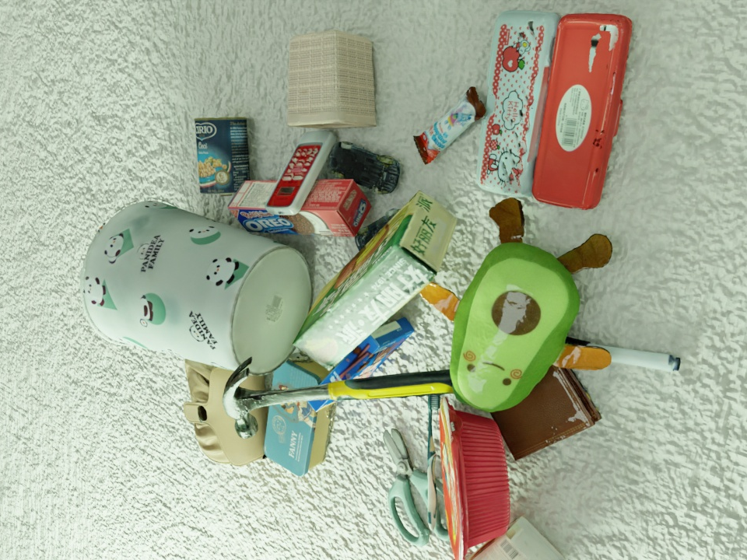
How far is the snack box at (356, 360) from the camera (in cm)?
95.8
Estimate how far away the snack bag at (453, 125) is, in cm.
84.9
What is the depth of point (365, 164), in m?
0.913
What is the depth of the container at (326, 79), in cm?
90.2
